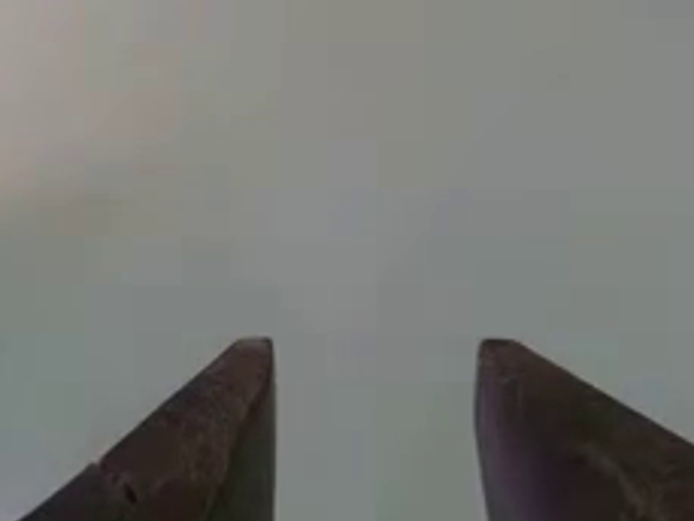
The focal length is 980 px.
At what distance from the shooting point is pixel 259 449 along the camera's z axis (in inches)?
3.41

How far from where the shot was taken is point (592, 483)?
0.246ft

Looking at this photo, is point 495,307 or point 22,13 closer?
point 495,307

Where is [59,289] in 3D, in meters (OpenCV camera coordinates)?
(-0.082, 0.008, 0.276)

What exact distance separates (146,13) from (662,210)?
14.8 cm

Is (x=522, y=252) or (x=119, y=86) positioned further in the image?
(x=119, y=86)

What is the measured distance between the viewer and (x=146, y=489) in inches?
2.78

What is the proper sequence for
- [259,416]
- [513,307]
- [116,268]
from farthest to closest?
[116,268] → [513,307] → [259,416]

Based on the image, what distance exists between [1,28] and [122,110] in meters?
0.052

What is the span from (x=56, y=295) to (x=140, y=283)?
2.8 cm

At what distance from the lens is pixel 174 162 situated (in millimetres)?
267

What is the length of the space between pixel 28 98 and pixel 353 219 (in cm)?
10.8

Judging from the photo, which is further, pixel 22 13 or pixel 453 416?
pixel 22 13

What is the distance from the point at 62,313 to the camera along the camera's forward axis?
10.83 inches

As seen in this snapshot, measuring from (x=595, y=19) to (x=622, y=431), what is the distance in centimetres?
17.1

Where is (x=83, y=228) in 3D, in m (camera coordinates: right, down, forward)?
(-0.075, -0.009, 0.275)

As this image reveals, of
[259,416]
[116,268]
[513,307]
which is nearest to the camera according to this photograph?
[259,416]

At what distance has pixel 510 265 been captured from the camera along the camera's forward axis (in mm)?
237

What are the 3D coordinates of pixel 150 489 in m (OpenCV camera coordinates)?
(-0.014, 0.016, 0.071)

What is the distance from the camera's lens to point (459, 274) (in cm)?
24.1

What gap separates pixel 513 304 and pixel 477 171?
33 millimetres

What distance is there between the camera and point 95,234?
10.76 inches

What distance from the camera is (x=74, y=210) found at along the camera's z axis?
27.6 cm
